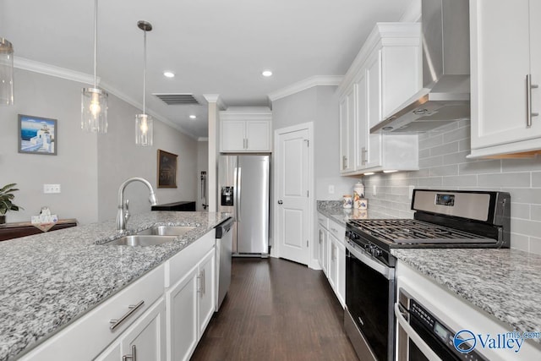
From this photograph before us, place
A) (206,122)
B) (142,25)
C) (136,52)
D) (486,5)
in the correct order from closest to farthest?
(486,5) → (142,25) → (136,52) → (206,122)

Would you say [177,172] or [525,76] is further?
[177,172]

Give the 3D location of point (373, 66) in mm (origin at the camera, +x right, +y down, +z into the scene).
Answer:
(854, -949, 2020)

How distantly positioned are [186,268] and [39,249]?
69cm

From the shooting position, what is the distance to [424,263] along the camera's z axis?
0.96 m

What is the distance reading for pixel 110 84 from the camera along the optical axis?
142 inches

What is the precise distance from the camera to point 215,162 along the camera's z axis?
4.17 meters

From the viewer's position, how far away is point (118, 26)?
2314mm

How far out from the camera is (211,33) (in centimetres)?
242

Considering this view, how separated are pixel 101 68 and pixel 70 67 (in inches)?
15.0

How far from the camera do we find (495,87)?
36.9 inches

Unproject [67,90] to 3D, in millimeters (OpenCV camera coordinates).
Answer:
(-2718, -1209, 3246)

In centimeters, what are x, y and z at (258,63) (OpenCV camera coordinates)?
(-15, -145, 301)

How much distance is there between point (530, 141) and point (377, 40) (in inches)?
57.4

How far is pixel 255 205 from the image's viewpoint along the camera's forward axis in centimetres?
391

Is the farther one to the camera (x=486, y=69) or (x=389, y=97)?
(x=389, y=97)

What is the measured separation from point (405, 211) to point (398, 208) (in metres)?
0.11

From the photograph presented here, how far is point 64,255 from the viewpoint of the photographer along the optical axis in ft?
3.39

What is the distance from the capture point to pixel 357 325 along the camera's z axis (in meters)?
1.61

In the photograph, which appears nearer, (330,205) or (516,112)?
(516,112)

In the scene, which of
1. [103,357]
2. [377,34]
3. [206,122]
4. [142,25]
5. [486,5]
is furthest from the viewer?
[206,122]

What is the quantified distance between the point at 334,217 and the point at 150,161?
13.5 ft

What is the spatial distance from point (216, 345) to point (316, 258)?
1903 millimetres
